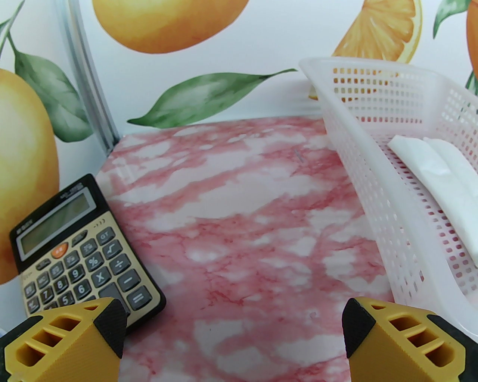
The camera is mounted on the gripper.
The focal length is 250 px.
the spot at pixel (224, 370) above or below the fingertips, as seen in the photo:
Below
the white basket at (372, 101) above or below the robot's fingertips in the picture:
Above
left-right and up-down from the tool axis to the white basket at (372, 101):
Right 21.3 centimeters, up 6.1 centimeters
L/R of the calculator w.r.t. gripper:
Left
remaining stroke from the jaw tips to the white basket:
25.2 centimeters
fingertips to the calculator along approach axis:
9.5 centimeters
